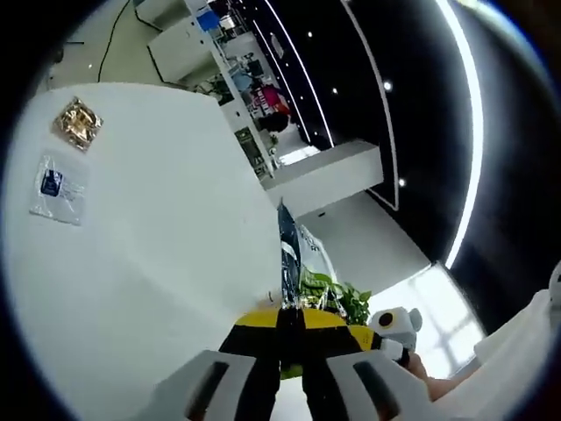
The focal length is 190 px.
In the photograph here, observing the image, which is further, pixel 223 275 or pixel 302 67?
pixel 302 67

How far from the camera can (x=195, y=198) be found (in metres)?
0.308

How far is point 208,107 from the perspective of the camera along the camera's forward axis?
577mm

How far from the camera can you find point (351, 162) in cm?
273.3

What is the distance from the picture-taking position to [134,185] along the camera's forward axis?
0.163 meters

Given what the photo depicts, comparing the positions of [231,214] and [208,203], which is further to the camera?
[231,214]

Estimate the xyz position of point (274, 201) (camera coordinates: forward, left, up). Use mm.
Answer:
(2955, 224, 343)

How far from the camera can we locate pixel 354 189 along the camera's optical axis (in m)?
3.027

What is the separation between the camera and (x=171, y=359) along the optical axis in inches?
4.56

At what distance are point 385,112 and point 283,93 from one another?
4.616 m

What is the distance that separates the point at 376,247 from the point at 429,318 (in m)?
1.532

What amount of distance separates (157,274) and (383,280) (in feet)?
9.482

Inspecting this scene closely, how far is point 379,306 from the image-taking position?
2.229 m

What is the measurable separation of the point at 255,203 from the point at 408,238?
3.026 metres

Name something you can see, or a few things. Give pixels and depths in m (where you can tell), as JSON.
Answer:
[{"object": "white table", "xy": [166, 254], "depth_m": 0.187}, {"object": "gold packet", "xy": [77, 123]}, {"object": "blue-labelled sachet", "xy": [58, 188]}, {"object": "clear sachet", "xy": [290, 254]}]

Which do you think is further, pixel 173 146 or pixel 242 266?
pixel 242 266

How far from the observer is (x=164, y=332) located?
129 millimetres

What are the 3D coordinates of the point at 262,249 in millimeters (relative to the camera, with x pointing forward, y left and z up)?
(591, 85, -86)
